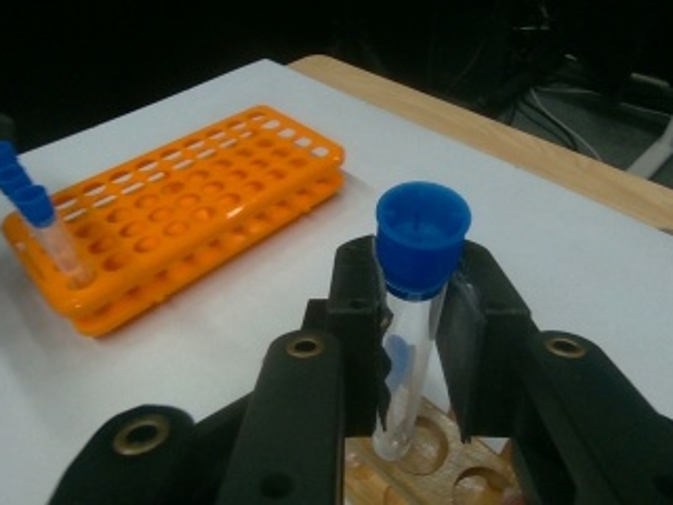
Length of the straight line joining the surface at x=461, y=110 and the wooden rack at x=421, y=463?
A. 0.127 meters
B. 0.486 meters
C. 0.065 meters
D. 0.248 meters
B
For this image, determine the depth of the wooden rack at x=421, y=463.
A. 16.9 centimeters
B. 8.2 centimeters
A
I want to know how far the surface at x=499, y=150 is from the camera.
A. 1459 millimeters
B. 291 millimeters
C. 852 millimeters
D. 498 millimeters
D
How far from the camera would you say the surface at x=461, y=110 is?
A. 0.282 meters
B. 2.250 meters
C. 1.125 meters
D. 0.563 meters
D
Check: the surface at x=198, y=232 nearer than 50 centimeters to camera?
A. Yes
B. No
A
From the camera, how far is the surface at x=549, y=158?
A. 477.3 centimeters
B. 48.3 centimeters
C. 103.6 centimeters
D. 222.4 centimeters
B
